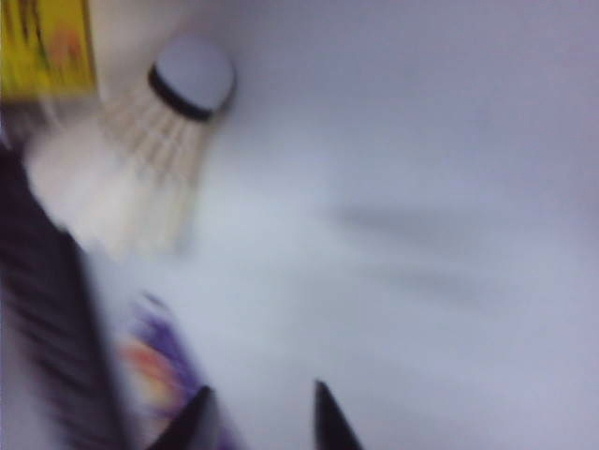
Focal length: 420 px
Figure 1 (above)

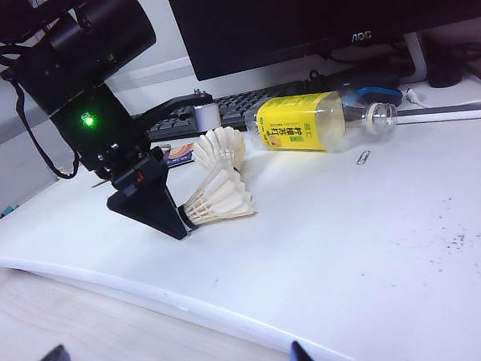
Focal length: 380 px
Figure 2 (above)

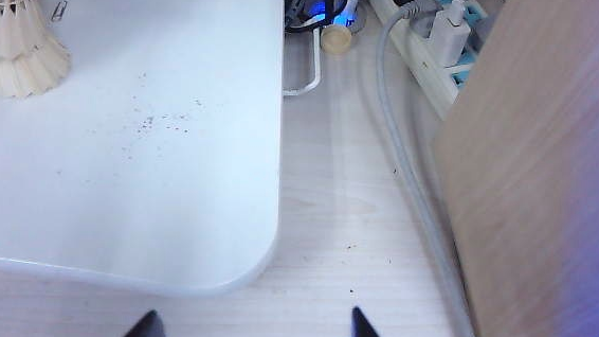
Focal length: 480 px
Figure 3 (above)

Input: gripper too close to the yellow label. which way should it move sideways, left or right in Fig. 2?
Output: Left
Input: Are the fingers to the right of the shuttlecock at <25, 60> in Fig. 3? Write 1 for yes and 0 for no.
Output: 1
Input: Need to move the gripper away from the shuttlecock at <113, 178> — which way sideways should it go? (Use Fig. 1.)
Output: Right
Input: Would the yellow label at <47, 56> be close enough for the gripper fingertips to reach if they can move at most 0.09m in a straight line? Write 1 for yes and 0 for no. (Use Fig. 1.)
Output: 0
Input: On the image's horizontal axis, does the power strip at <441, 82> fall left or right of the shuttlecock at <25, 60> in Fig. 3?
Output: Right
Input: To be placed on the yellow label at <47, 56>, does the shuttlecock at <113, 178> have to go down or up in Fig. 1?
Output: Up
